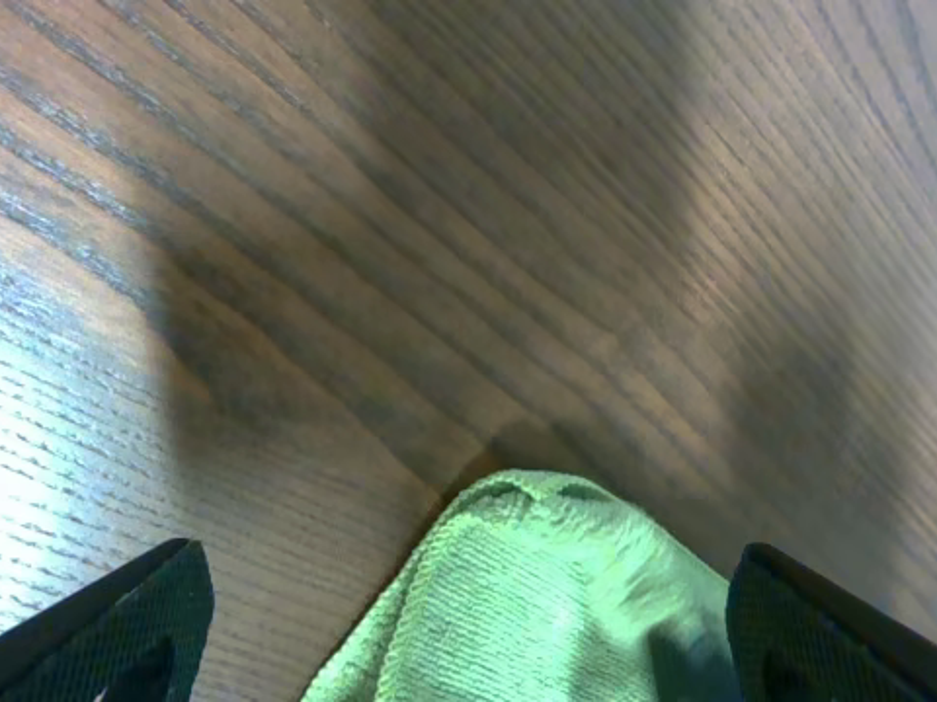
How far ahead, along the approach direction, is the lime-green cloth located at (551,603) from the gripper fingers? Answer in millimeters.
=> About 61 mm.
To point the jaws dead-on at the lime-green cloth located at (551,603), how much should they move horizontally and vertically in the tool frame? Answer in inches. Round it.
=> Right 1 in; down 3 in.
